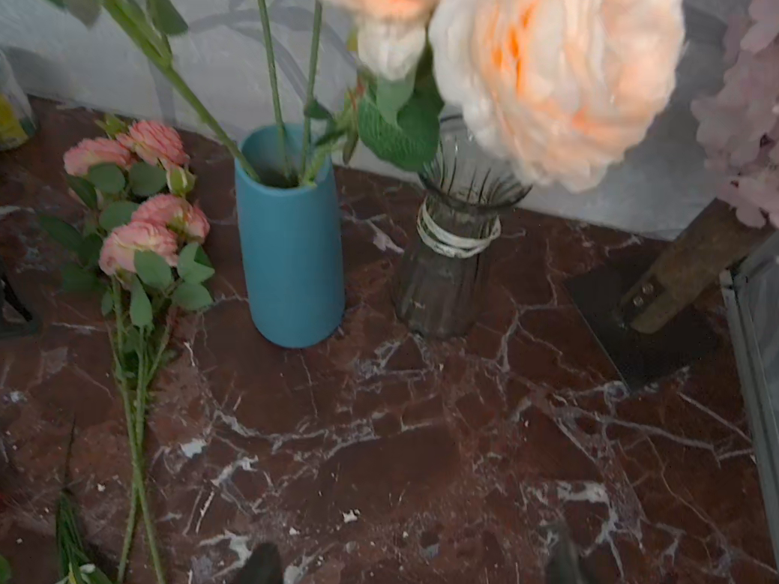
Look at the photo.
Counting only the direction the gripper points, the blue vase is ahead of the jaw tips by 11.9 inches.
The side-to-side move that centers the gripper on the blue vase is 3.8 inches to the left.
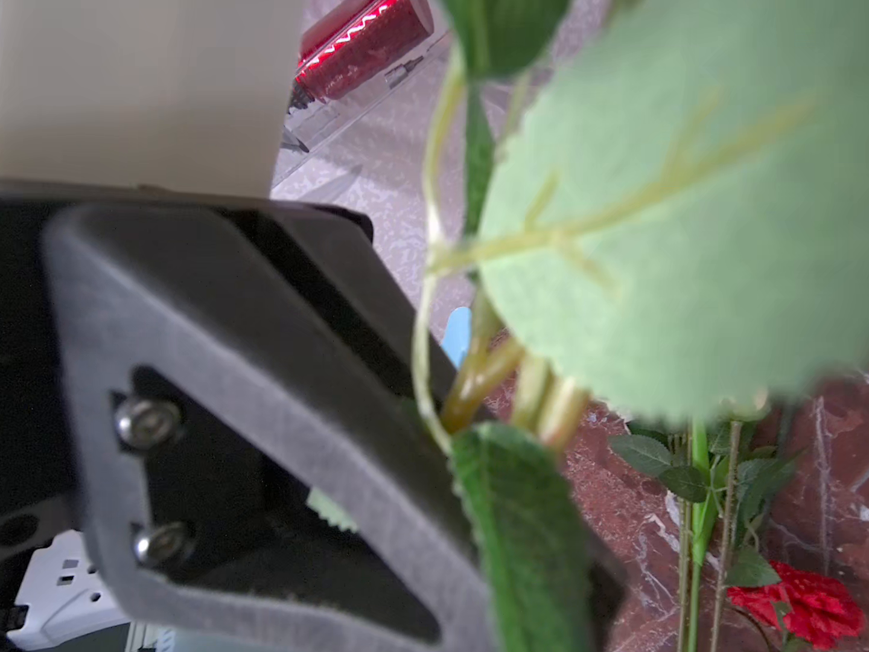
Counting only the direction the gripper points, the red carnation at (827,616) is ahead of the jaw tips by 4.1 inches.
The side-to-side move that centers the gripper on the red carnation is 9.5 inches to the right.
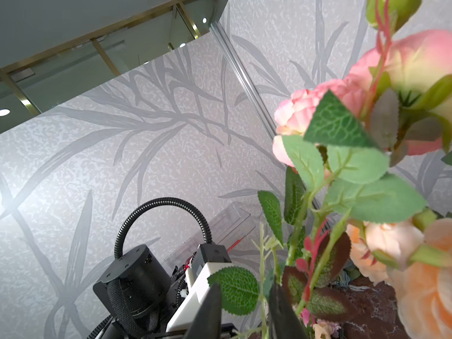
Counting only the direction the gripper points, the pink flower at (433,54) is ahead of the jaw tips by 2.1 inches.
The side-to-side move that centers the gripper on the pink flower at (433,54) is 3.7 inches to the right.
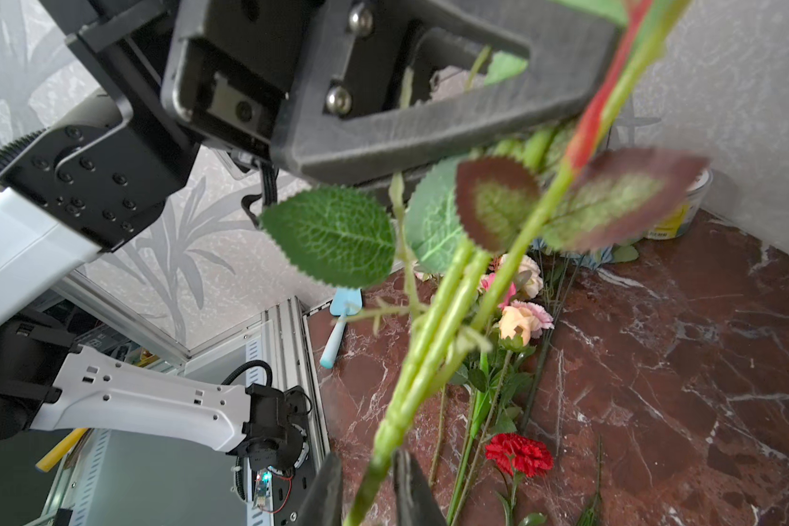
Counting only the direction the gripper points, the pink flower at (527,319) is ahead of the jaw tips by 11.9 inches.
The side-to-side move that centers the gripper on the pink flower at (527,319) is 8.4 inches to the right.
